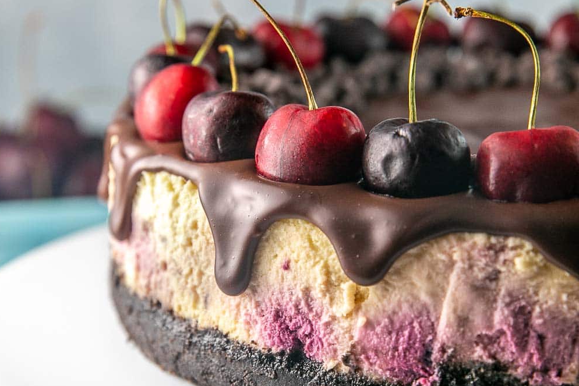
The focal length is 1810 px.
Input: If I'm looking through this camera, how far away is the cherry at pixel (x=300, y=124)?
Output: About 37.7 centimetres.
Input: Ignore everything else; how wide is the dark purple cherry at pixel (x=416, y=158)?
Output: About 2.2 centimetres.
